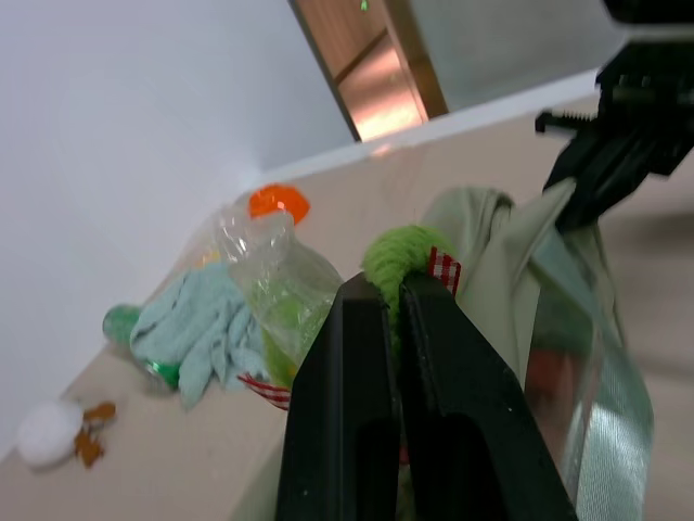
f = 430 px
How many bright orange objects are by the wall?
One

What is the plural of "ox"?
Oxen

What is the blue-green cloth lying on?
The blue-green cloth is lying on a green cylindrical object.

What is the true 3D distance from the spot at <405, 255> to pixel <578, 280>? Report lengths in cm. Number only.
13.1

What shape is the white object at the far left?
Round, like a ball

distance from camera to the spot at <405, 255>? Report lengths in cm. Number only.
8.8

